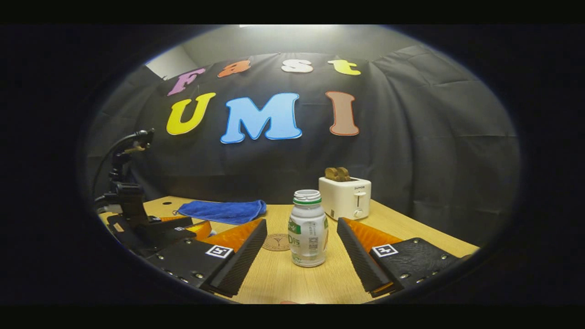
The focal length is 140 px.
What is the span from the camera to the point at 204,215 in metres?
0.409

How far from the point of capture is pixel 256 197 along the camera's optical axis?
606mm

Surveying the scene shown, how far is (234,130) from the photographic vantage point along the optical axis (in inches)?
22.14

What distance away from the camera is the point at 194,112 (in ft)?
1.801

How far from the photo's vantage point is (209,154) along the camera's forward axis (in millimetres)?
578

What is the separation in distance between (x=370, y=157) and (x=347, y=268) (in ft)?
1.859

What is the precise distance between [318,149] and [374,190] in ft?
1.201

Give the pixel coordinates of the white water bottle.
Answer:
(308, 228)

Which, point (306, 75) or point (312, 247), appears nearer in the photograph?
point (312, 247)

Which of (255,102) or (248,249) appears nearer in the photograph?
(248,249)

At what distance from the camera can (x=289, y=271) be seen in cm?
19.0

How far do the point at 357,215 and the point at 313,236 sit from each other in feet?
0.881

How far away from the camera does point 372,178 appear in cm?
59.2

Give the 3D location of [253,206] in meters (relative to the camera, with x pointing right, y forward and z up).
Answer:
(-0.145, 0.491, -0.130)

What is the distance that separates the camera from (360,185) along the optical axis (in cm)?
38.3

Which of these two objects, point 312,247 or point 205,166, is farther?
point 205,166

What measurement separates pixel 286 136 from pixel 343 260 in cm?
54.2

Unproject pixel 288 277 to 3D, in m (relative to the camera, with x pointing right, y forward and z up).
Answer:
(-0.007, 0.174, -0.202)
